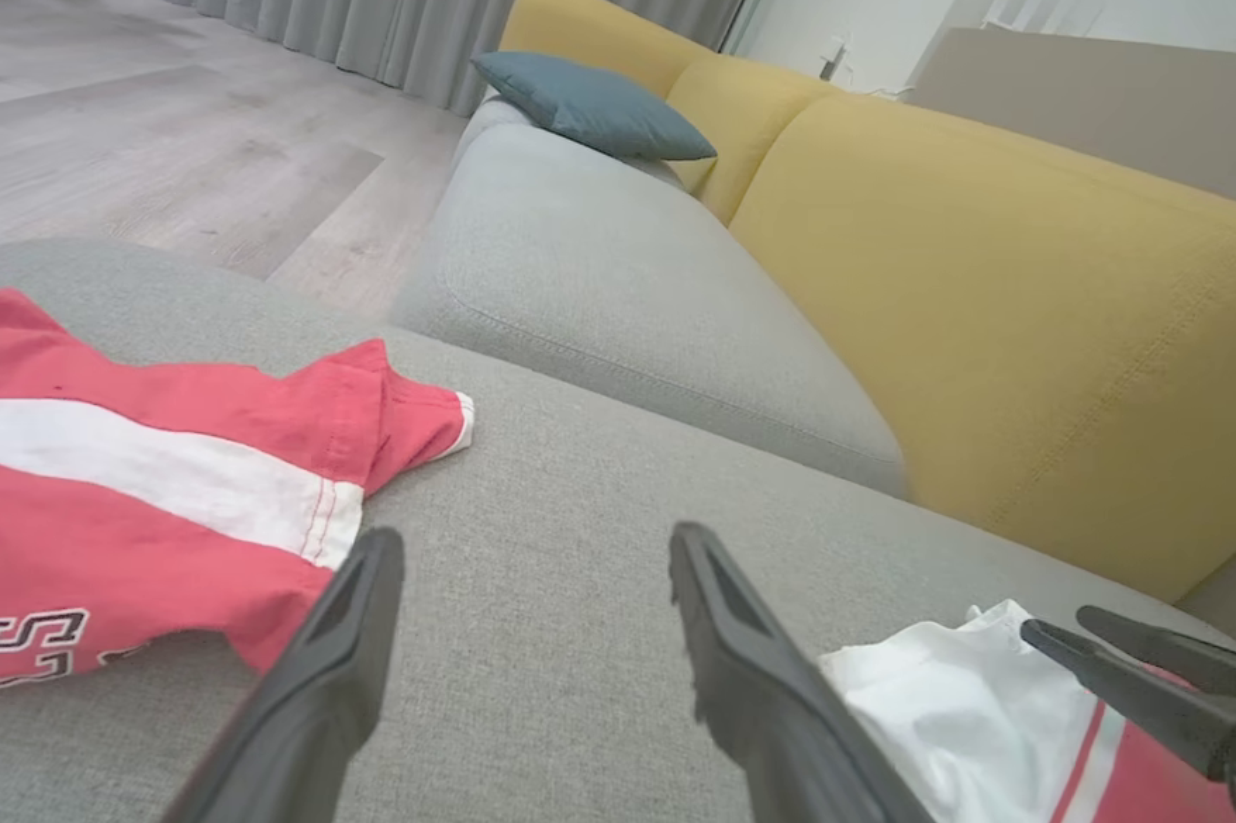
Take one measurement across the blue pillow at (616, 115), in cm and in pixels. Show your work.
Physical size ≈ 65.4 cm
Edges: (475, 59), (715, 155)
Size in pixels = √((715 - 475)² + (155 - 59)²) = 258 px
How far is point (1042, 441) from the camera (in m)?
0.656
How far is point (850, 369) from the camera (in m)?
0.954
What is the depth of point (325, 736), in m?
0.075
